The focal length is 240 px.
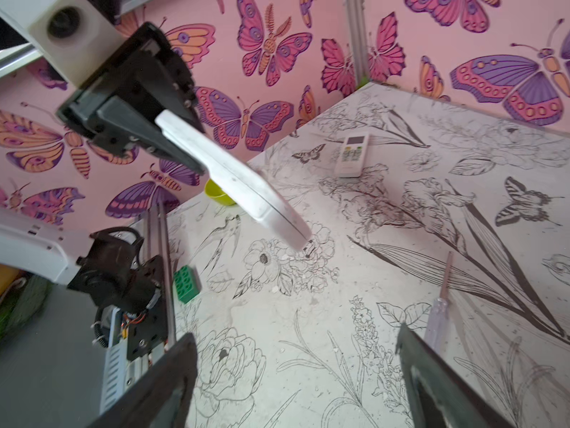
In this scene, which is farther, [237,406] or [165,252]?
[165,252]

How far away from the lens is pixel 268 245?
468 millimetres

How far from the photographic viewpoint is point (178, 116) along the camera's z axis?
191mm

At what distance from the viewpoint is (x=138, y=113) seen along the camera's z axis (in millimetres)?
187

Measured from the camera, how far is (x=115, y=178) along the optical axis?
2.130 ft

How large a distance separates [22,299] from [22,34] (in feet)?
2.49

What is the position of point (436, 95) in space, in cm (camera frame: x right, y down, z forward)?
(38.1, -28.0, 58.1)

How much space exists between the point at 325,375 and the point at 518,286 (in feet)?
0.84

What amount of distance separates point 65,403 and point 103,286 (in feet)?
0.66

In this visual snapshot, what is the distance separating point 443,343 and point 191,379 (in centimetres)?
29.6

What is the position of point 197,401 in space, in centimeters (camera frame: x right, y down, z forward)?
(-11.8, 24.1, 34.3)

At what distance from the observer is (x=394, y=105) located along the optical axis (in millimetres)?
598

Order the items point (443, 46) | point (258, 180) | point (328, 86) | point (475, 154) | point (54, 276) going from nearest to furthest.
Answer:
point (258, 180) < point (54, 276) < point (475, 154) < point (443, 46) < point (328, 86)

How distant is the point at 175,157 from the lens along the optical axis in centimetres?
19.3

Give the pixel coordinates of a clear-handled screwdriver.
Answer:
(440, 307)

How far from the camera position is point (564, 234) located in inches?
11.44

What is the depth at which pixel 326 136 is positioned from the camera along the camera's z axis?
0.63m

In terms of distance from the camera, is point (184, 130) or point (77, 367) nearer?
point (184, 130)
